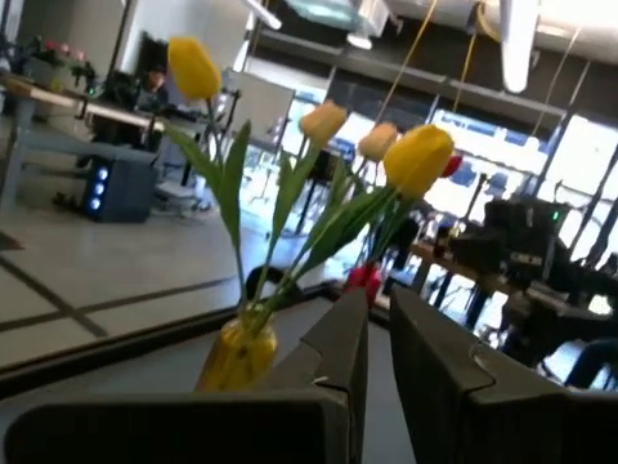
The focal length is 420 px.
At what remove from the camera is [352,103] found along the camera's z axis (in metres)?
5.180

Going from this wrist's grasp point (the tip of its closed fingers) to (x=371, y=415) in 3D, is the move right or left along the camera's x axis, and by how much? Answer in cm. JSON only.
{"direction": "right", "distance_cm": 5.4}

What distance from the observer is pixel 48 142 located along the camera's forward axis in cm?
301.9

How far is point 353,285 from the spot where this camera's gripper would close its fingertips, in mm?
516

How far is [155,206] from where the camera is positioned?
161.69 inches

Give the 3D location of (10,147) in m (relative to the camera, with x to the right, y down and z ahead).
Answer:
(-1.947, -0.553, 2.861)

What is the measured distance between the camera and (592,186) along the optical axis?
416.3 cm

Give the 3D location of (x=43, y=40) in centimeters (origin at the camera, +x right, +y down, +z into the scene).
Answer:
(-187.3, -135.3, 307.5)

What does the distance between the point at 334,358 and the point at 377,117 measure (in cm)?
526.1

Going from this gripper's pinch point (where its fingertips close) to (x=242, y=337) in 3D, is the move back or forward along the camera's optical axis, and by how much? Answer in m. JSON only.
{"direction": "forward", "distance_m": 0.253}

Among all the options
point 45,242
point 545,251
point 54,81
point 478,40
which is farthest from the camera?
point 478,40

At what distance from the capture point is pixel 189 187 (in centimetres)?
476.3

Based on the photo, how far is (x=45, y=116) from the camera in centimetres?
320.6

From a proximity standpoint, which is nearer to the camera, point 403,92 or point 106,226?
point 106,226

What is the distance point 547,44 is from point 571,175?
4.689ft

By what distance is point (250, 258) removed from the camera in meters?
3.670

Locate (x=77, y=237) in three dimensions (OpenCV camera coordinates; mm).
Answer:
(-1549, 39, 2908)

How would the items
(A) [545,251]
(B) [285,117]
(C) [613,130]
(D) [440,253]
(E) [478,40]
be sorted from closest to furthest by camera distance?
1. (A) [545,251]
2. (D) [440,253]
3. (C) [613,130]
4. (E) [478,40]
5. (B) [285,117]

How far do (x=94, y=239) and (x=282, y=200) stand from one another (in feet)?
9.706

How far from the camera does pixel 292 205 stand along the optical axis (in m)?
0.403

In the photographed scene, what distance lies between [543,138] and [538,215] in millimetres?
4502

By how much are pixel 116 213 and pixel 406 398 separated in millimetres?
3691

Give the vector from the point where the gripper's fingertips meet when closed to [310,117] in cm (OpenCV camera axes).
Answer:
(-1.5, -13.2, 30.2)

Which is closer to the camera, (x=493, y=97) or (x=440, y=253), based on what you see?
(x=440, y=253)

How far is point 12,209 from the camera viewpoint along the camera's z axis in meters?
2.990

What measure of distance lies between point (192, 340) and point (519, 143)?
478.9 cm

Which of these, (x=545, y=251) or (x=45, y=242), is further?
(x=45, y=242)
